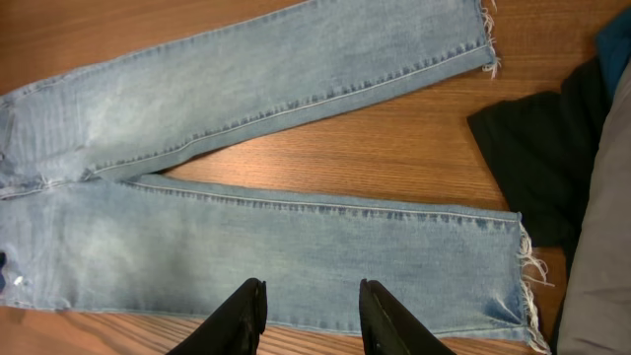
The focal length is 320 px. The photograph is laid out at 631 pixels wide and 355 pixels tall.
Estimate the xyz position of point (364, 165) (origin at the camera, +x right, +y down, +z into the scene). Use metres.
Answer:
(0.061, -0.013, 0.377)

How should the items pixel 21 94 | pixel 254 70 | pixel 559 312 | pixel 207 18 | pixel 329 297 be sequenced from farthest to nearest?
pixel 21 94 → pixel 207 18 → pixel 254 70 → pixel 329 297 → pixel 559 312

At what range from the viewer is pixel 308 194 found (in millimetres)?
395

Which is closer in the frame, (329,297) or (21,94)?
(329,297)

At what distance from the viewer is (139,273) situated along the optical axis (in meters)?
0.472

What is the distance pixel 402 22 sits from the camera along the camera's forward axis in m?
0.378

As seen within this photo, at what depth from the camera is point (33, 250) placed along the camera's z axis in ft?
1.823

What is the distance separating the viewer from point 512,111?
324mm

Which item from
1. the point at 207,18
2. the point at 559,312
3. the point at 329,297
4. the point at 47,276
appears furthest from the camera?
the point at 47,276

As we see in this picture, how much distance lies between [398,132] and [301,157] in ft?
0.401

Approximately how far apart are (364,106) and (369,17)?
11.4 cm

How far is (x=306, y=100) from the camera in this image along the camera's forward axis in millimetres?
408

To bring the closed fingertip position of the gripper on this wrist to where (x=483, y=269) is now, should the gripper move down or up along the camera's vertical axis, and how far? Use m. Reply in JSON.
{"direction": "down", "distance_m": 0.060}

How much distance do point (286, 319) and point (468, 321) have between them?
0.666ft

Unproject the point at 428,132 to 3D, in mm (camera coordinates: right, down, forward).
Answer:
(129, -49, 356)

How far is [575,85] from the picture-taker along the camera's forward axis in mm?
305

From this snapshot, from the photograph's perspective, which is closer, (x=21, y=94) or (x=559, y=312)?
(x=559, y=312)

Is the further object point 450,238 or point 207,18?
point 207,18

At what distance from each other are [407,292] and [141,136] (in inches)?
17.47

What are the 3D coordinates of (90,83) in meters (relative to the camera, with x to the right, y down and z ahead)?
(-0.389, -0.163, 0.555)

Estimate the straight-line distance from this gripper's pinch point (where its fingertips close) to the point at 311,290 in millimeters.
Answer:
305

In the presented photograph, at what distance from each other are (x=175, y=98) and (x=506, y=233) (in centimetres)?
46.8

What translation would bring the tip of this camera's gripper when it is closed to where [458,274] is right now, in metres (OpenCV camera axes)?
(0.153, 0.068, 0.237)

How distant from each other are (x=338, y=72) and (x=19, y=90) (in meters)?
0.648

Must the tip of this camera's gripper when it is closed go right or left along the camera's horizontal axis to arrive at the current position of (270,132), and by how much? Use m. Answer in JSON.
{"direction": "left", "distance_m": 0.055}

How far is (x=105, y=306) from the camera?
48.6 cm

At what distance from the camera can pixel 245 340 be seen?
0.079 metres
